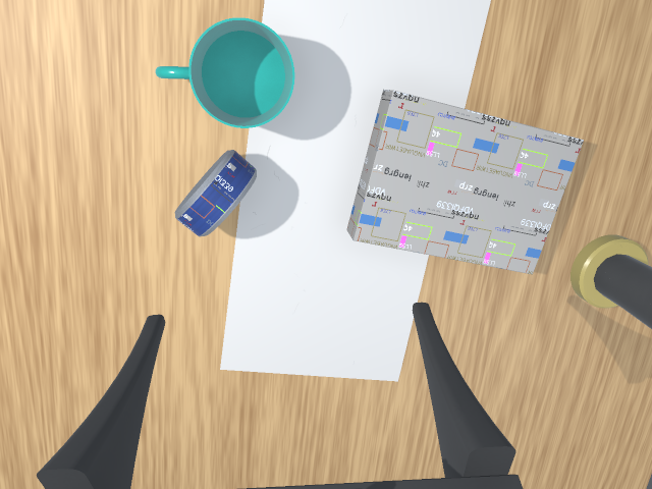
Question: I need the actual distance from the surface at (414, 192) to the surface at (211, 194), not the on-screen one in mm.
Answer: 203

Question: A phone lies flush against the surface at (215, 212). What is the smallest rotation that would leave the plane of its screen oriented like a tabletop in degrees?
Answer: 7

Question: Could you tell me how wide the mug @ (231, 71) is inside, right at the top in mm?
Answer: 82

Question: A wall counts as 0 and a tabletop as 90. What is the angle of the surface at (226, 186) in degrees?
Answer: 64

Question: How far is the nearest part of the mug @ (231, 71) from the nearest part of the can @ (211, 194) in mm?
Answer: 25

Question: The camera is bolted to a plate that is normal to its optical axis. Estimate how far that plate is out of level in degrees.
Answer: 20

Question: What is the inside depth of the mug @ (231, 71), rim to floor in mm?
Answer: 75

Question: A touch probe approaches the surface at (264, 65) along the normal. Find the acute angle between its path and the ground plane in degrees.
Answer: 90

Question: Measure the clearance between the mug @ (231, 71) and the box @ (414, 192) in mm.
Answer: 96

